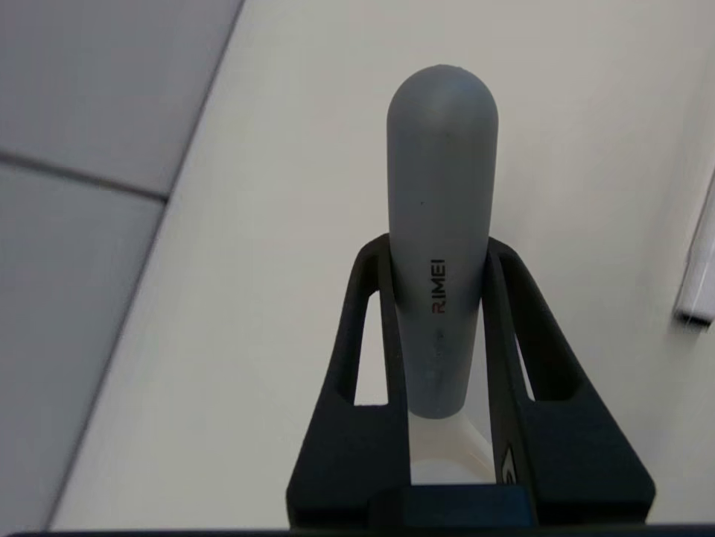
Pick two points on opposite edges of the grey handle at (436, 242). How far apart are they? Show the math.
Real span ~ 2.2 cm
Edges: (390, 242), (487, 242)
Span in pixels = 487 - 390 = 97 px
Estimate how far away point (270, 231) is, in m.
0.257
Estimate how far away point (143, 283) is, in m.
0.275
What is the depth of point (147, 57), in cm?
22.2
